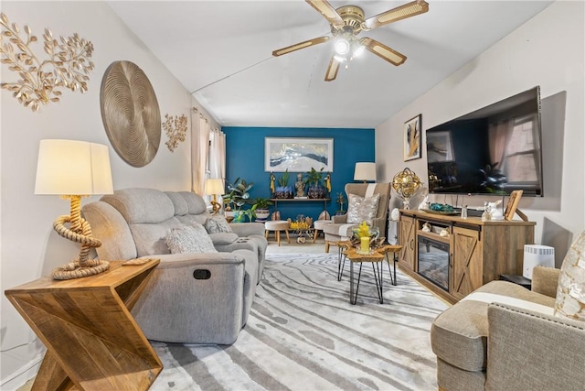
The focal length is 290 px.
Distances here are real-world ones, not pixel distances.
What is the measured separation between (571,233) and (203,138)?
4.29 metres

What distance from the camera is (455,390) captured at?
3.96 feet

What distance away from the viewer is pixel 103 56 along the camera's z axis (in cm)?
212

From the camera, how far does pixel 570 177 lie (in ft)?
6.60

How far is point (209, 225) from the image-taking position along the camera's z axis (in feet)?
9.71

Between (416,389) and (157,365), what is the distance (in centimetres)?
135

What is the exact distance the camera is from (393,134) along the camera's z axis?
530 centimetres

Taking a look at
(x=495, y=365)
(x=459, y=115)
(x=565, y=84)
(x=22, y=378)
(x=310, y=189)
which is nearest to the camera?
(x=495, y=365)

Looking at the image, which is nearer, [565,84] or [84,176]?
[84,176]

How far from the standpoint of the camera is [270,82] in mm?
3682

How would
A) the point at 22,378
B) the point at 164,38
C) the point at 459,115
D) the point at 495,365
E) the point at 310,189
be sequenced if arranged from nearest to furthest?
the point at 495,365 < the point at 22,378 < the point at 164,38 < the point at 459,115 < the point at 310,189

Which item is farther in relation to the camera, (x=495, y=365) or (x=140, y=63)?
(x=140, y=63)

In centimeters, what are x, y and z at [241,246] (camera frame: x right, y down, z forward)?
(-45, 45, 251)

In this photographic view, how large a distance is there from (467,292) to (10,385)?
2943 mm

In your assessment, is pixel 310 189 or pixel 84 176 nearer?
pixel 84 176

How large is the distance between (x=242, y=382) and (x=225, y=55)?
2842 millimetres

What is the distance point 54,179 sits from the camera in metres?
1.19

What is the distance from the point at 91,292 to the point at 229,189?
15.8 ft

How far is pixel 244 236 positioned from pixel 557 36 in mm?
3286

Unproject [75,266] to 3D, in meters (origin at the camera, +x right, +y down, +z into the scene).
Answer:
(-1.03, 0.33, 1.36)

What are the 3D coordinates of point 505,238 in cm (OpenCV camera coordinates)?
(162, 33, 218)

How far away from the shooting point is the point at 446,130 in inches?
122

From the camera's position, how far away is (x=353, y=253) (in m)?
2.51
